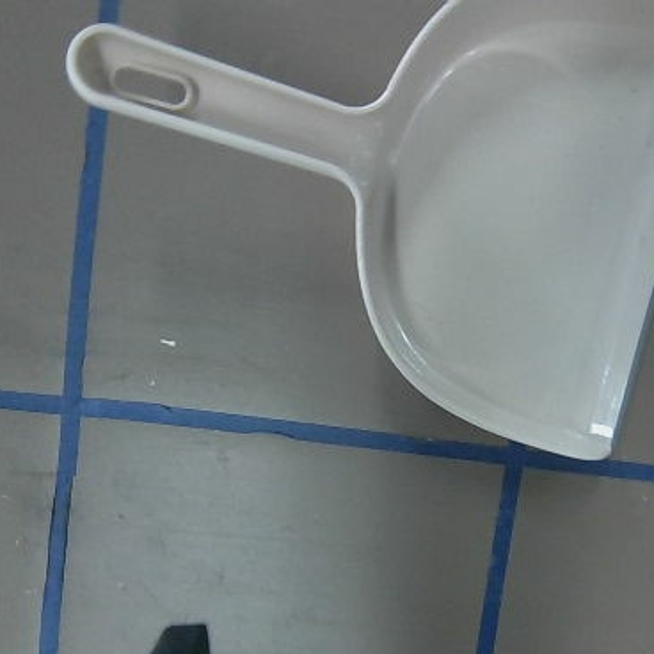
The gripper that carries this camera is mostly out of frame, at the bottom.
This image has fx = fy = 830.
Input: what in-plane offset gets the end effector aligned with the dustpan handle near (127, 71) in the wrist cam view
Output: Left: 5.4 inches and up: 5.9 inches
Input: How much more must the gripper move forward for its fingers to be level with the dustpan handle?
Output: Approx. 9.5 inches
